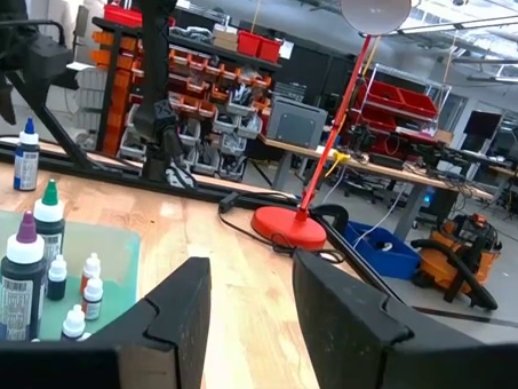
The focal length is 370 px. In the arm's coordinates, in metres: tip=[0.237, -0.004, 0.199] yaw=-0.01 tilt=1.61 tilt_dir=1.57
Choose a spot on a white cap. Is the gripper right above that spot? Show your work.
White cap: at (73, 325)
Spot straight below the gripper: below the picture
Error right in the picture ≈ -0.096 m
Error up in the picture ≈ 0.166 m
Picture right, in the arm's axes = (cos(yaw), sin(yaw)) = (cos(-0.01), sin(-0.01)) = (1.000, -0.010)
Picture up, in the arm's axes = (-sin(yaw), cos(yaw)) = (0.010, 1.000)
Move = error right × picture right + error up × picture up = -0.096 × (1.000, -0.010) + 0.166 × (0.010, 1.000) = (-0.094, 0.167) m
Target = tip + move = (0.237, -0.004) + (-0.094, 0.167) = (0.143, 0.163) m
Distance to move = √((-0.094)² + 0.167²) = 0.192 m
Lined up (within 0.02 m)? 0.192 ≥ 0.02, so no
